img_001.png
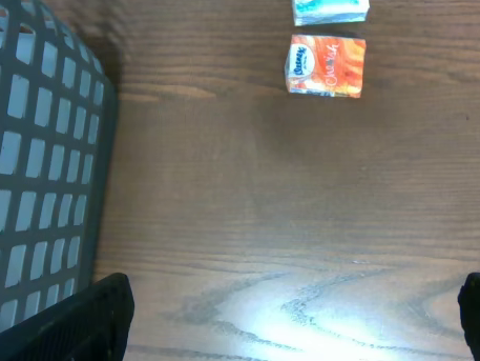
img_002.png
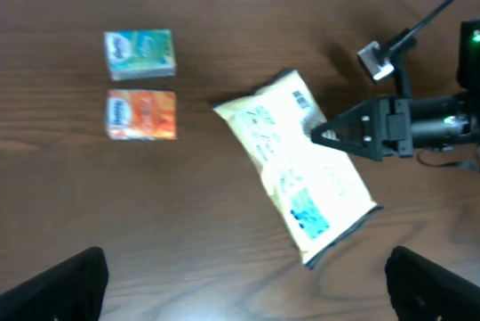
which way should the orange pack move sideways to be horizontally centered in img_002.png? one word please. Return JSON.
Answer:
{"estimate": "right"}
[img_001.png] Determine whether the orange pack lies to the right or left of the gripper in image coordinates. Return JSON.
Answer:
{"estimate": "right"}
